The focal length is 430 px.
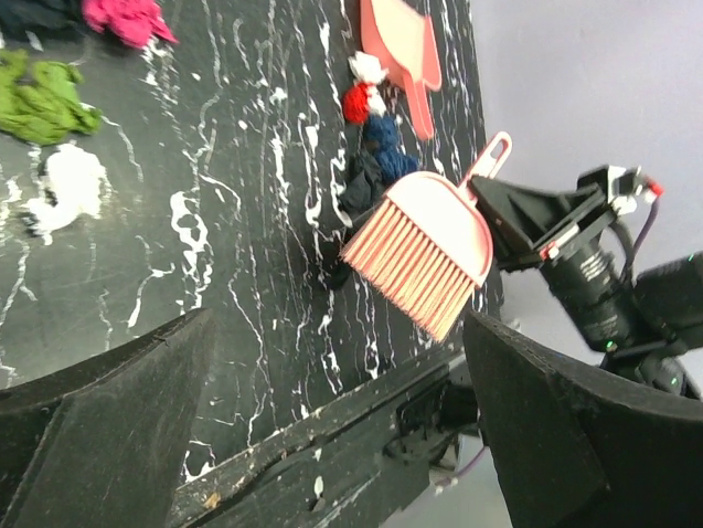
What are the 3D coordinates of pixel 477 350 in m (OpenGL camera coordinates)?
(0.039, -0.027, -0.134)

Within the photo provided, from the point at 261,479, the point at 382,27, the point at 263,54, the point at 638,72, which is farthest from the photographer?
the point at 638,72

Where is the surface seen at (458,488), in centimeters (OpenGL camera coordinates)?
(14.7, -30.9, -59.1)

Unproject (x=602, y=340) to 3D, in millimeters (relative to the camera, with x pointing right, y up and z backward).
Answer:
(231, -71, -398)

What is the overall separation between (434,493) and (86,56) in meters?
0.570

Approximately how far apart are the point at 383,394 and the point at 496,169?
26.3 cm

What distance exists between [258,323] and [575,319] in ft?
0.961

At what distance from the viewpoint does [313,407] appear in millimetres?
393

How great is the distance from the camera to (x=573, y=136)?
66.9 cm

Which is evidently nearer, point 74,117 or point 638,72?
point 74,117

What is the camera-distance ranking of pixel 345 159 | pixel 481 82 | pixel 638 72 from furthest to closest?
pixel 481 82, pixel 638 72, pixel 345 159

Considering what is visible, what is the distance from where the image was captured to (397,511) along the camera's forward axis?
0.481m

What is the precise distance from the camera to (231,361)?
32.9 cm

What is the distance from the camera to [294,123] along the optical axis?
15.48 inches

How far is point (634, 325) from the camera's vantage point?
1.262 ft

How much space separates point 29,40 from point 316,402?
33.3cm

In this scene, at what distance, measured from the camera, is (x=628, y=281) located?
387mm

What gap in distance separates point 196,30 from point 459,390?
47.6cm

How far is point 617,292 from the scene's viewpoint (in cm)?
38.5

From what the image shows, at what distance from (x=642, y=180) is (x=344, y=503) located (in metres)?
0.422

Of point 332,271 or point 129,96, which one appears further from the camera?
point 332,271

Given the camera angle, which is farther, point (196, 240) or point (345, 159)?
point (345, 159)

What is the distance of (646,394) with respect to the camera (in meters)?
0.079
